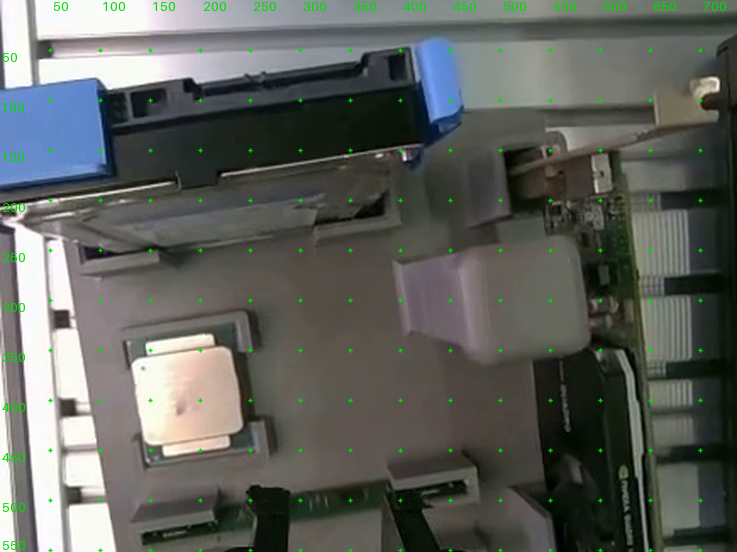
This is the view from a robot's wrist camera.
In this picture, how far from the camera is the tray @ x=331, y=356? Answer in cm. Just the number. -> 29.0
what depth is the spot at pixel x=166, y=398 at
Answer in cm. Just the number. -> 26.9
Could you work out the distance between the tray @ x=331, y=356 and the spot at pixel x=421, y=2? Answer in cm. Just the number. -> 16.6
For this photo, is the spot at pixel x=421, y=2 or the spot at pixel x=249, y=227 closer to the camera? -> spot at pixel x=249, y=227
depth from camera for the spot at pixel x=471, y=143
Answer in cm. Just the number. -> 30.1
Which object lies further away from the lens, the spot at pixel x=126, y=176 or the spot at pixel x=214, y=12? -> spot at pixel x=214, y=12
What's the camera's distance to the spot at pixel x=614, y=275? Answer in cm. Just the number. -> 23.4
